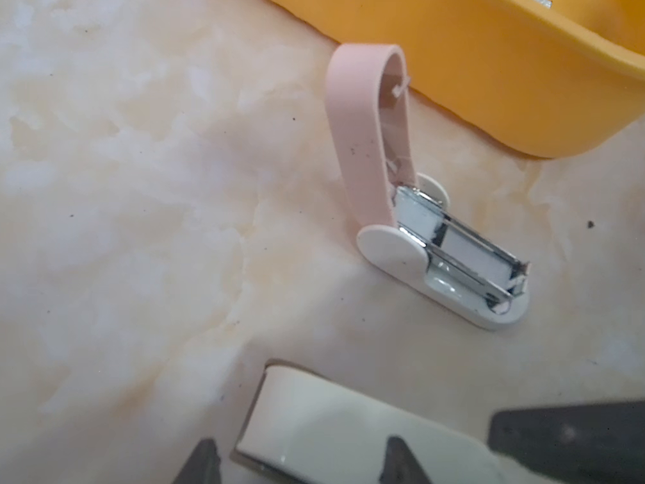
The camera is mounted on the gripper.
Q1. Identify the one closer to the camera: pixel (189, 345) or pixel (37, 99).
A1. pixel (189, 345)

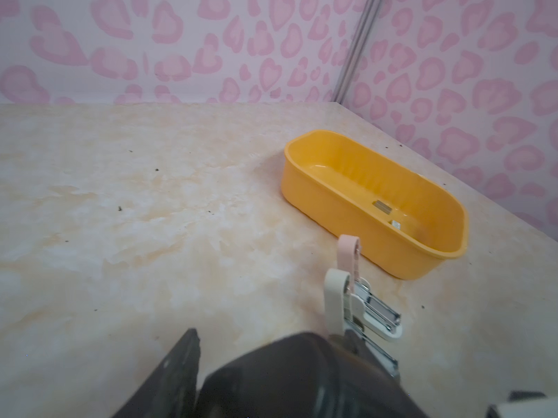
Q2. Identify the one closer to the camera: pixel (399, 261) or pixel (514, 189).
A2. pixel (399, 261)

